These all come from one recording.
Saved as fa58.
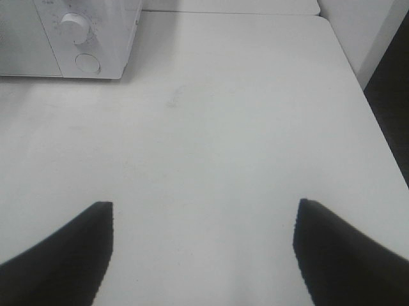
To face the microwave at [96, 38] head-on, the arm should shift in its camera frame up.
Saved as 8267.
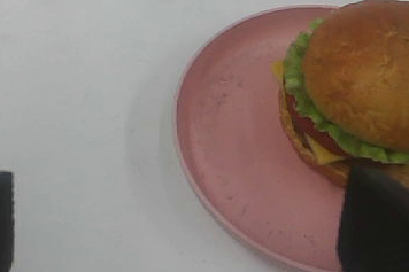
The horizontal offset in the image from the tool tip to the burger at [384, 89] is 11.5 cm right.
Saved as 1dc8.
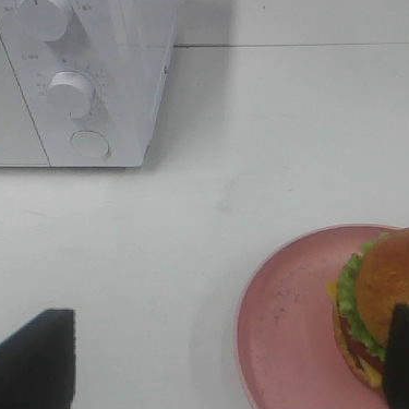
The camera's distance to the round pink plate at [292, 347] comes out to 41.4 cm.
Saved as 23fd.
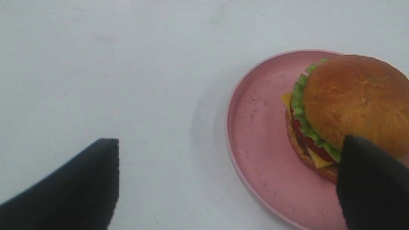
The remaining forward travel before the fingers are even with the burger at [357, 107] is 16.9 cm.
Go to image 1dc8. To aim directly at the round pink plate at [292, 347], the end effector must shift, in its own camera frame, down.
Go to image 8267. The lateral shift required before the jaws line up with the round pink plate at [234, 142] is 4.6 cm right.
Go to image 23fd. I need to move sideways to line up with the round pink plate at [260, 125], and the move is 3.7 cm right.
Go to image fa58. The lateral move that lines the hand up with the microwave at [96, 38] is 14.6 cm left.
